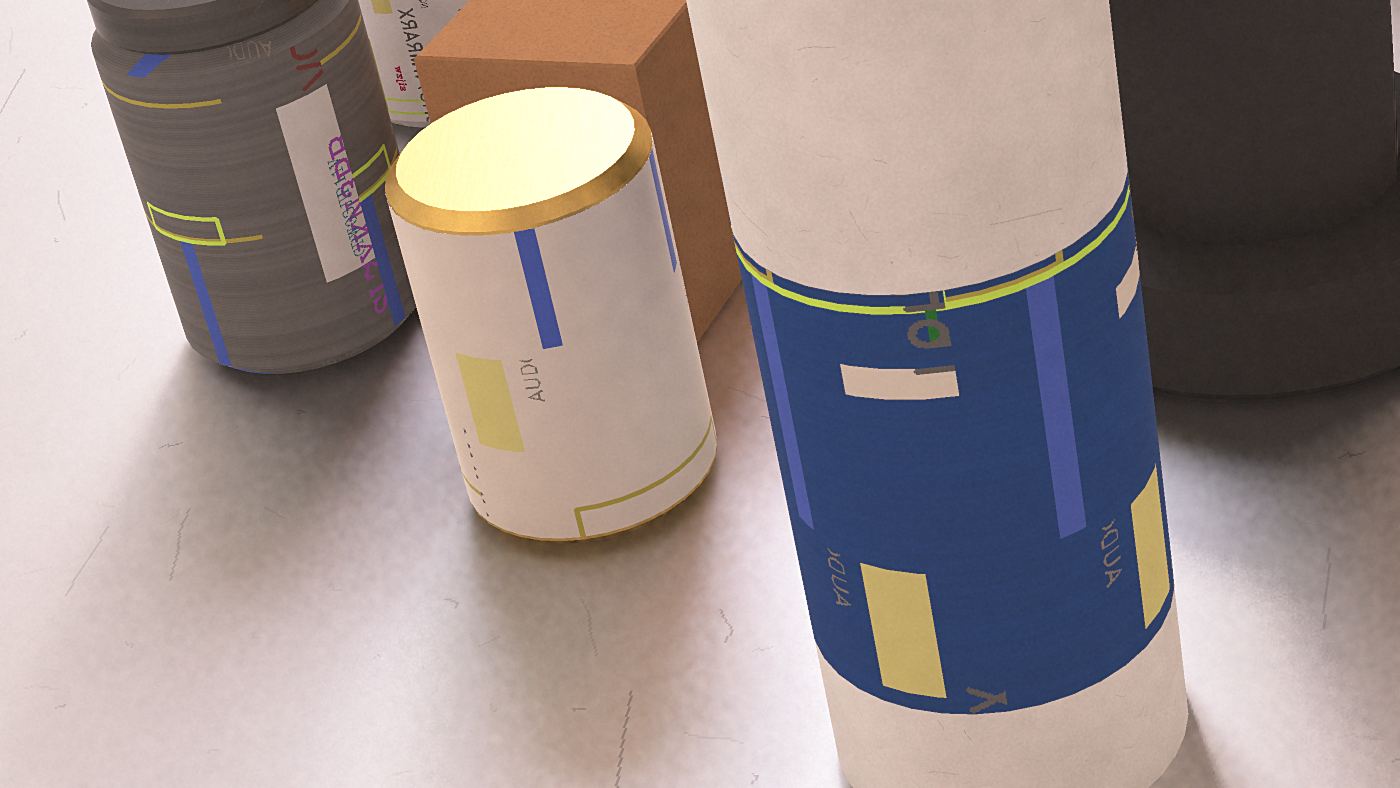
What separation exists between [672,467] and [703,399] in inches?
0.94

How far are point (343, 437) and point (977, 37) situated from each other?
0.363m

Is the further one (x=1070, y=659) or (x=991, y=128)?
(x=1070, y=659)

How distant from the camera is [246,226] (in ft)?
2.906

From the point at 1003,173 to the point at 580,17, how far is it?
12.01 inches

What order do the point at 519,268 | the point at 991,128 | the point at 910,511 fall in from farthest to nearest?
1. the point at 519,268
2. the point at 910,511
3. the point at 991,128

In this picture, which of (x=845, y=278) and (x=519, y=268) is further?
(x=519, y=268)

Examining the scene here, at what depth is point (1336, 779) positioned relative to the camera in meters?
0.685

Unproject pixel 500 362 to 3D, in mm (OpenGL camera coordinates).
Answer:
(-54, 8, -782)

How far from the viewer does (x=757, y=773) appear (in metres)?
0.724

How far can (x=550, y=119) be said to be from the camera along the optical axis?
0.795m

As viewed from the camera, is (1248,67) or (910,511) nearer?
(910,511)

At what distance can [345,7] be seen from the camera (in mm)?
879

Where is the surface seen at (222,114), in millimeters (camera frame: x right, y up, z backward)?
(-142, 83, -864)

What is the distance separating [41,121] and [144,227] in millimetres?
112

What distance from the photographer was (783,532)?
80.5cm

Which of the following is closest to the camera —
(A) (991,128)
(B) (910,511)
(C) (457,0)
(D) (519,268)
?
(A) (991,128)

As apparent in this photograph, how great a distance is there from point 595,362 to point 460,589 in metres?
0.079

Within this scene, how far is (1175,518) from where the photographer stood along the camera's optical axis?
77.9 centimetres

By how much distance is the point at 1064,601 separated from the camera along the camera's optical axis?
0.652 m

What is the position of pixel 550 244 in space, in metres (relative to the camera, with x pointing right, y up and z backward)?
(-0.039, 0.039, -0.761)

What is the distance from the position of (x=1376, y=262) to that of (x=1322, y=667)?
13.6 cm

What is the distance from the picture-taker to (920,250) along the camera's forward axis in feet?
1.960
